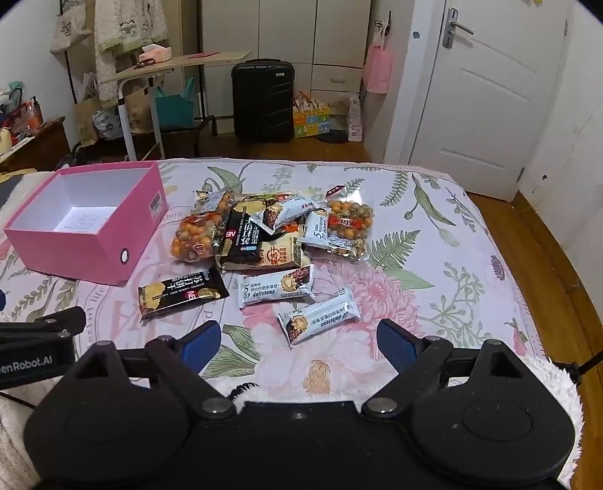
Tell me the distance from the viewpoint to pixel (78, 302). (Unit: m) Leave out the unit.
Answer:
0.349
camera to pixel (458, 281) distance pls
(Unit: m) Leave out the unit.
Answer:
0.404
distance from camera to pixel (410, 294), in m? Leave out the unit.
Answer:
0.390
Is the separation between pixel (509, 111) and the camera under 0.6 m? Reply YES or NO.
Answer:
NO
How far is pixel (201, 145) from where the picture was taken, in m? Leave out the unit.
Answer:
1.662
Compare pixel (528, 337) with pixel (83, 95): which one is closer to the camera?
Answer:
pixel (528, 337)
